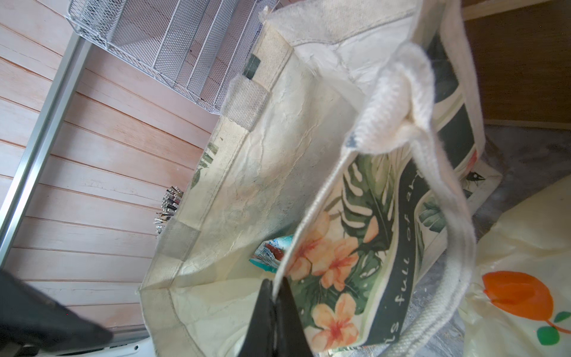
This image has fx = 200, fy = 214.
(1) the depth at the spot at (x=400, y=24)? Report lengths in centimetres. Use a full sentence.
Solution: From where the picture was taken, the spot at (x=400, y=24) is about 10.1 centimetres away.
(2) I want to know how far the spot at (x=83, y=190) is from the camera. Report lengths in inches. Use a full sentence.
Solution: The spot at (x=83, y=190) has a depth from the camera of 19.0 inches.
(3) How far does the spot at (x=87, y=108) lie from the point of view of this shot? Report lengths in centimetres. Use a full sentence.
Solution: Along the camera's viewing axis, the spot at (x=87, y=108) is 44.7 centimetres out.
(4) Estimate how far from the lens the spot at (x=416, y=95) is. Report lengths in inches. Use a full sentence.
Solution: The camera sees the spot at (x=416, y=95) at a depth of 2.4 inches.
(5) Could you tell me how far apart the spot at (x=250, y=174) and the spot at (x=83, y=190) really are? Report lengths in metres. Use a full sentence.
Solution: A straight line from the spot at (x=250, y=174) to the spot at (x=83, y=190) would be 0.504 metres long.
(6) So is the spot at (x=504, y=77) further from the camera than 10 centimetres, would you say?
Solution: Yes.
